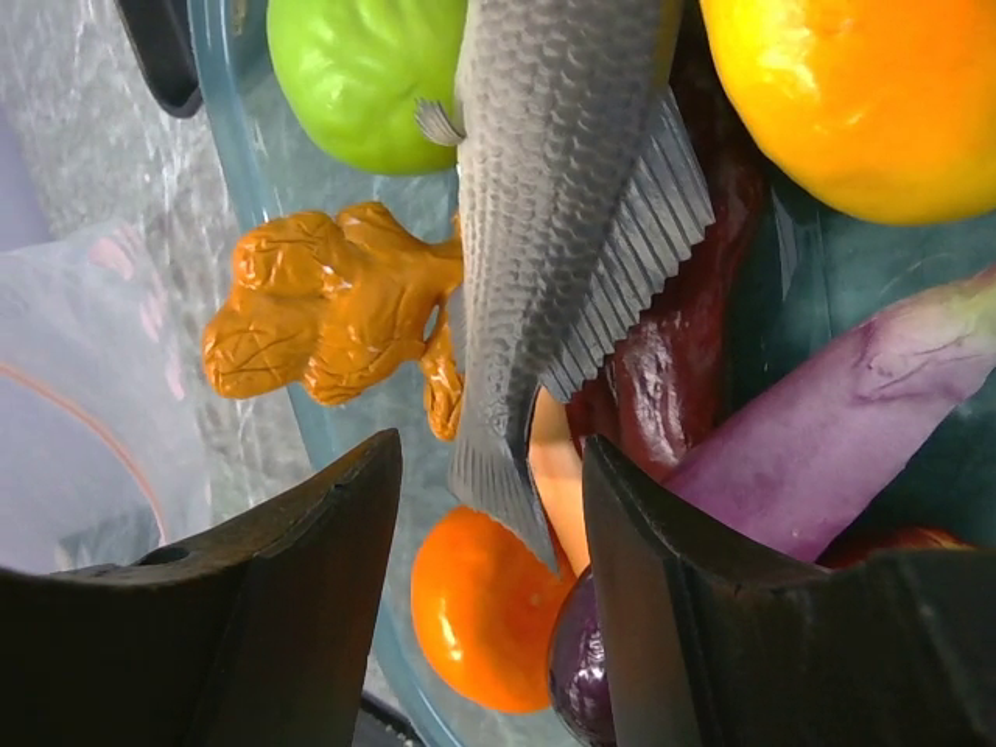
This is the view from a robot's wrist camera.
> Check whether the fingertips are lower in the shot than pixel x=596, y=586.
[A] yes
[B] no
B
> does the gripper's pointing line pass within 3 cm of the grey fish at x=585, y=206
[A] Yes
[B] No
B
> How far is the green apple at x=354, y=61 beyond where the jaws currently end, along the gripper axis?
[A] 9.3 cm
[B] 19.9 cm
A
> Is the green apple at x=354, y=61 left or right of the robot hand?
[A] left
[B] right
A
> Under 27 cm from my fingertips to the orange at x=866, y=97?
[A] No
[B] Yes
B
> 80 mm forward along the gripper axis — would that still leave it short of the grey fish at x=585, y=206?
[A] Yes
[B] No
B
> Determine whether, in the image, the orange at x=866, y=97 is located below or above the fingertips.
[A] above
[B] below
A
